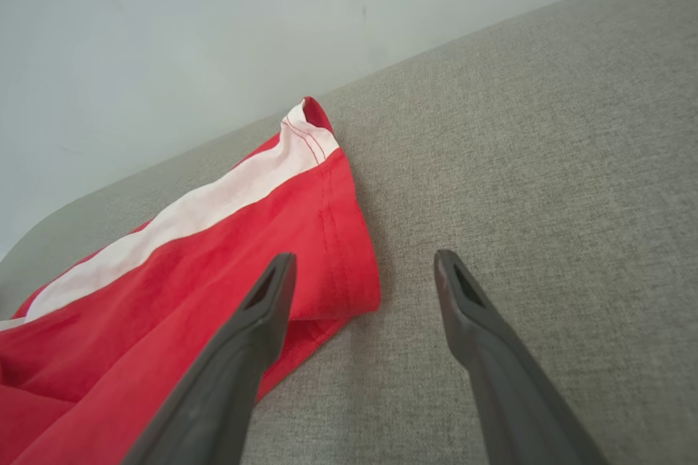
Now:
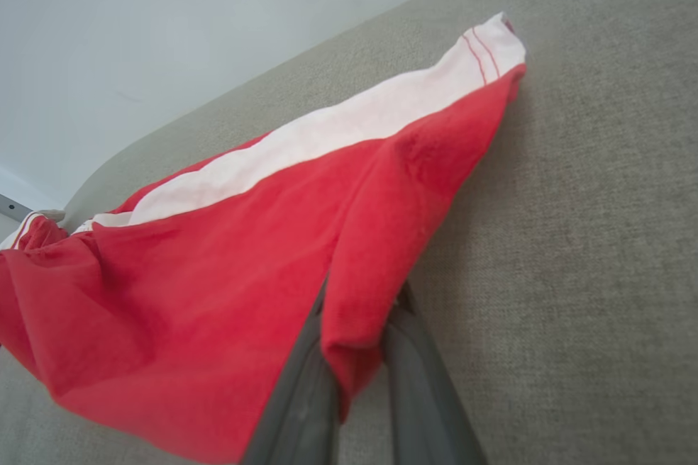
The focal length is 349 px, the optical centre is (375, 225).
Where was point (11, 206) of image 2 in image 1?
out of view
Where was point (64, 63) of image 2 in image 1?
out of view
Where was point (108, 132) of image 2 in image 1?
[48, 180]
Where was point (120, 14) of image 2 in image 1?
[60, 69]
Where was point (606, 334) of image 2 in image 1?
out of view
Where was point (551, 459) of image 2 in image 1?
out of view
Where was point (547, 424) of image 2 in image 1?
out of view
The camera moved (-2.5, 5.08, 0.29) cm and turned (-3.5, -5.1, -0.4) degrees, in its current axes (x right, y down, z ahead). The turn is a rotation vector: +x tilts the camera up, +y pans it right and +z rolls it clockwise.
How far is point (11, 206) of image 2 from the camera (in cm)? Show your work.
Match in image 1: out of view, so can't triangulate
Estimated depth ≈ 84.6 cm
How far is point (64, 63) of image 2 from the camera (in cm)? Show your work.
Match in image 1: out of view, so can't triangulate
Estimated depth ≈ 51.1 cm
